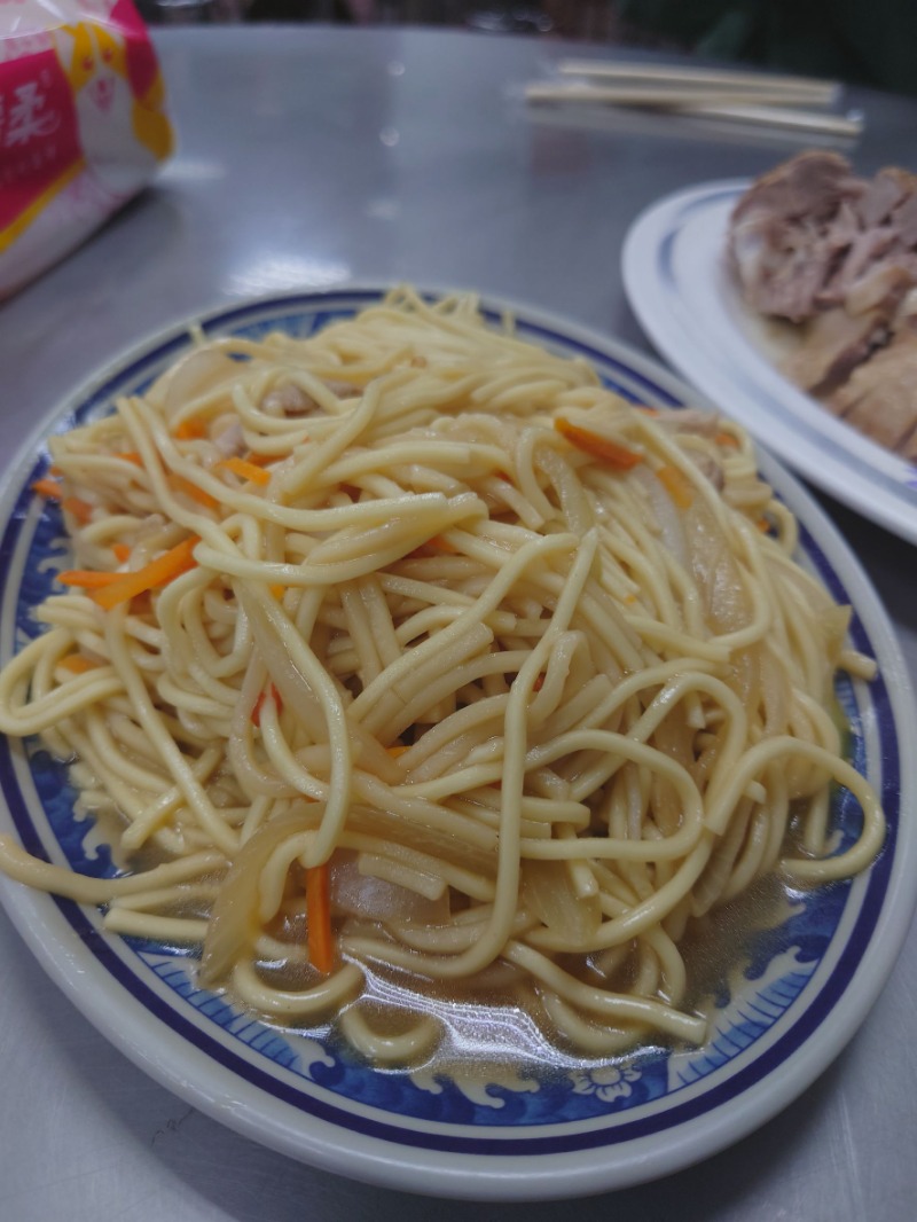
Q1. How long is the wooden chopstick at 703,107, as best you can tell? No need to be exact.
A1. 189 millimeters

Q2. What's the grasp width for the pork slice at 792,233? No need to be exact.
A2. 49 millimeters

Q3. what is distance of the wooden chopstick at 703,107 to the camera
No need to be exact.
A3. 608 millimeters

Q4. How much jaw opening does the shredded carrot at 319,918 require? No need to be exact.
A4. 6 millimeters

